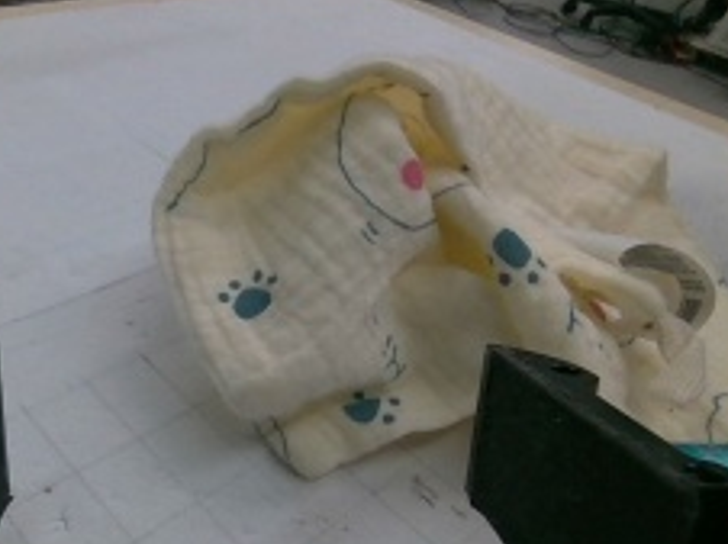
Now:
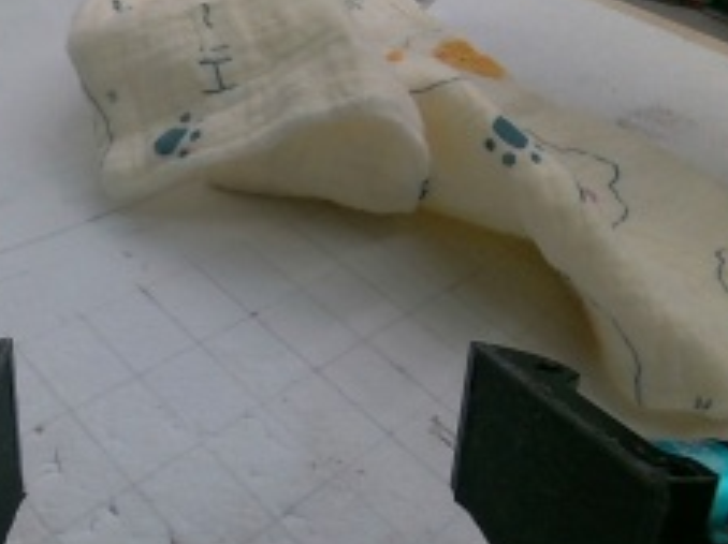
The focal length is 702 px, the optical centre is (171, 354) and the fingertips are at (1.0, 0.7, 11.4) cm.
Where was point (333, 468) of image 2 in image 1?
[320, 526]
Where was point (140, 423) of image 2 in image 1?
[141, 484]
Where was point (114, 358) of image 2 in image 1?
[117, 422]
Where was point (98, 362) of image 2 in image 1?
[102, 425]
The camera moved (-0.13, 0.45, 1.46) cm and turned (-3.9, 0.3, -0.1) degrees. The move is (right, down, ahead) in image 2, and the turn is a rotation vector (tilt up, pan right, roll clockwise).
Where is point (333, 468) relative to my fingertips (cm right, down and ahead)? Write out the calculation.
Same point in image 1: (320, 526)
Lens distortion: small
Without the rotation = (320, 526) rotated by (3.9, -0.3, 0.1) degrees = (314, 476)
Disparity in x = 314 - 333 = -19 px
Pixels from centre = 314 - 171 = 143 px
Depth = (focal length * move right - pixels from centre * move ahead) / disparity = (702 * (-0.13) - 143 * 1.46) / (-19) = (-91.26 - 208.78) / (-19) = -300.04 / (-19) = 15.8 cm
Right of the camera = (x - centre x) * depth / focal length = (333 - 171) * 15.8 / 702 = 3.6 cm
Down from the camera = (y - centre y) * depth / focal length = (468 - 354) * 15.8 / 702 = 2.6 cm
Offset = (right, down, depth) - fingertips = (3.6, 2.6, 15.8) - (1.0, 0.7, 11.4) = (2.6, 1.9, 4.4) cm
Would closing now pinch that exact spot? no
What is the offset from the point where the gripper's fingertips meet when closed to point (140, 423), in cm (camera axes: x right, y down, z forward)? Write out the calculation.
Same point in image 1: (141, 484)
Lens distortion: small, but the point shifts too little to triangulate reliably
Depth by eye ≈ 16.1 cm
Right of the camera = (x - centre x) * depth / focal length = (140 - 171) * 16.1 / 702 = -0.7 cm
Down from the camera = (y - centre y) * depth / focal length = (423 - 354) * 16.1 / 702 = 1.6 cm
Offset = (right, down, depth) - fingertips = (-0.7, 1.6, 16.1) - (1.0, 0.7, 11.4) = (-1.7, 0.9, 4.7) cm
Would closing now pinch that exact spot? no
